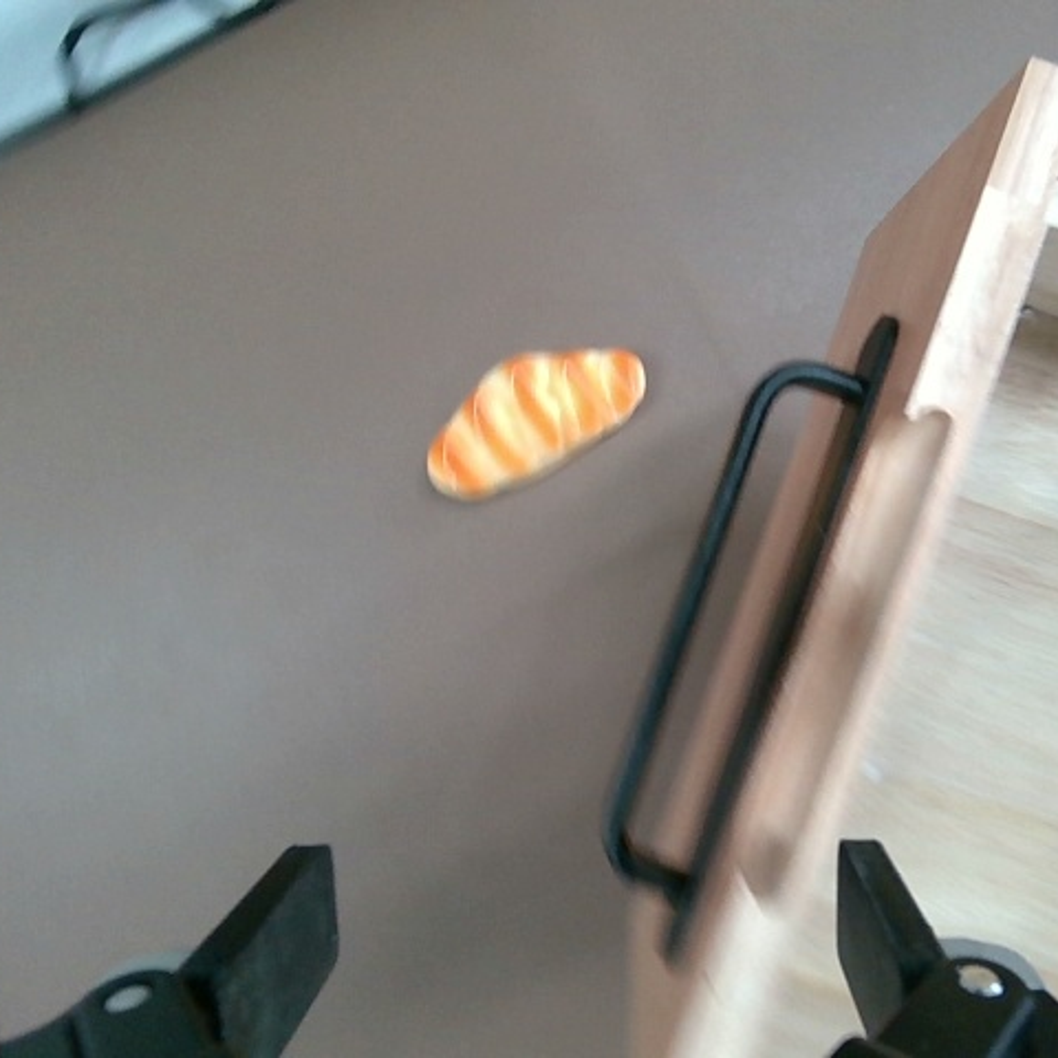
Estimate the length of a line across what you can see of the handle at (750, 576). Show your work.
Physical size ≈ 13.8 cm
Edge pixels: (645, 884), (823, 365)
Apparent size = √((823 − 645)² + (884 − 365)²) = 549 px
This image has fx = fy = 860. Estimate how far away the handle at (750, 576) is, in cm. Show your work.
Depth = focal length × physical size / apparent size = 860 × 13.8 / 549 = 21.6 cm
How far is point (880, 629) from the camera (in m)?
0.186
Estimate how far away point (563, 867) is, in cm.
50.9
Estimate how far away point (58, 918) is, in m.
0.504
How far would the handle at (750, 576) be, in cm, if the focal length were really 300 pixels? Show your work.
Depth = focal length × physical size / apparent size = 300 × 13.8 / 549 = 7.5 cm
